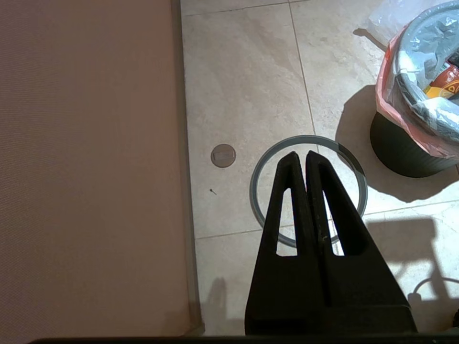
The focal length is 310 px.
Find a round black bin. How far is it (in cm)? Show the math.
Location: (399, 152)
Opposite edges: (370, 132), (436, 172)
Span in pixels = sqrt((436 - 370)^2 + (172 - 132)^2) = 77 px
Real span ≈ 16.4 cm
Distance = focal length * real span / span in pixels = 310 * 16.4 / 77 = 66.0 cm
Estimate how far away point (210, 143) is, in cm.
73.1
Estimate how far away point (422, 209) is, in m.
0.672
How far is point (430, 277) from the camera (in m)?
0.633
